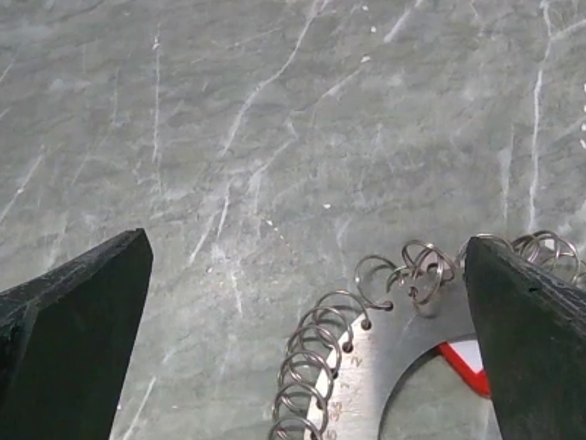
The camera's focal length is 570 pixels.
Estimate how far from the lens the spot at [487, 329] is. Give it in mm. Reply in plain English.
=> The spot at [487, 329] sits 125 mm from the camera.
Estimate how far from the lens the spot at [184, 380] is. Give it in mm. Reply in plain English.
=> The spot at [184, 380] sits 237 mm from the camera.
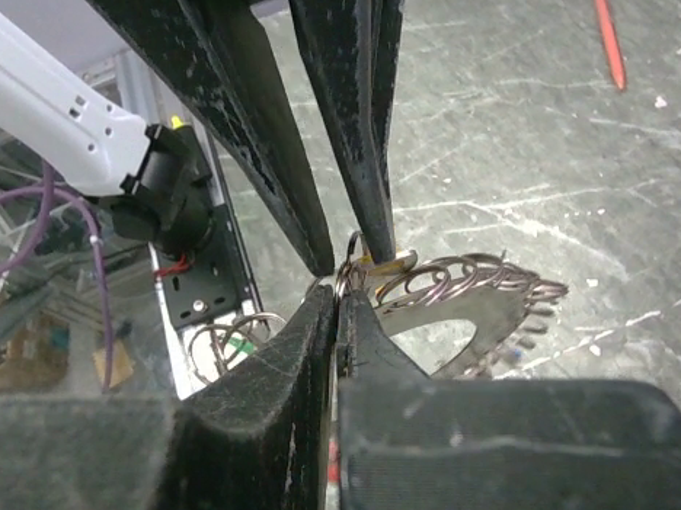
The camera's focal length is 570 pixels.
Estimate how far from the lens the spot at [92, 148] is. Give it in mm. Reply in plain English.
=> The spot at [92, 148] sits 408 mm from the camera.
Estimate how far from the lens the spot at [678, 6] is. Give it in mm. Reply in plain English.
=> The spot at [678, 6] sits 576 mm from the camera.
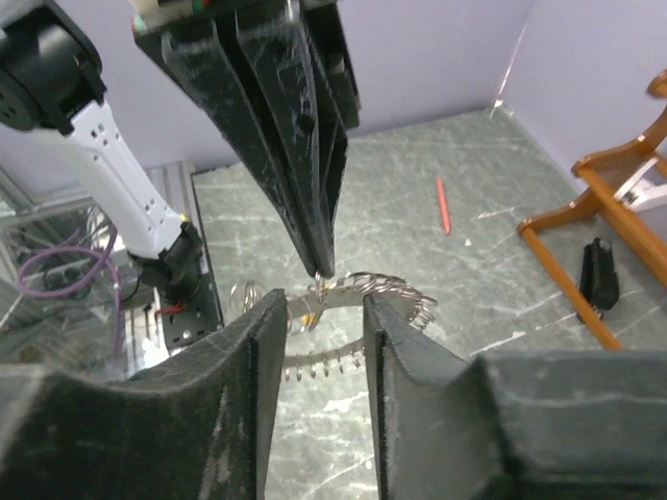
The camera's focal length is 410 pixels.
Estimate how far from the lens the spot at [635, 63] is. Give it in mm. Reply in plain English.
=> The spot at [635, 63] sits 651 mm from the camera.
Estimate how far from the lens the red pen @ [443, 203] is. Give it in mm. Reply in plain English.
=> The red pen @ [443, 203] sits 774 mm from the camera.
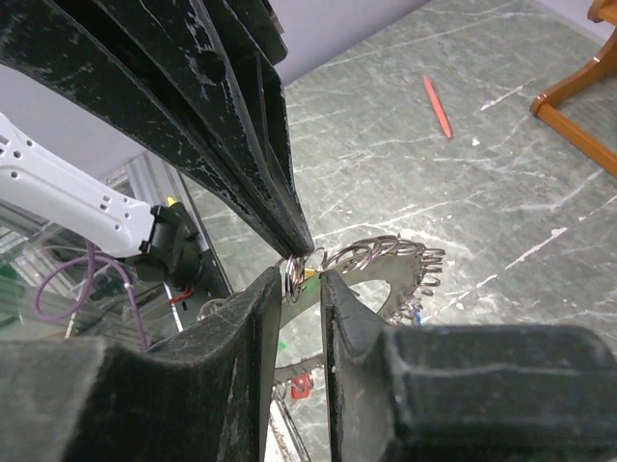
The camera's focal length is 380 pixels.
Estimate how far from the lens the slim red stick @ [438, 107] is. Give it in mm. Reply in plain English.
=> The slim red stick @ [438, 107] sits 624 mm from the camera.
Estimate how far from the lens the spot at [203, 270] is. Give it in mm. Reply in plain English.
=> The spot at [203, 270] sits 579 mm from the camera.
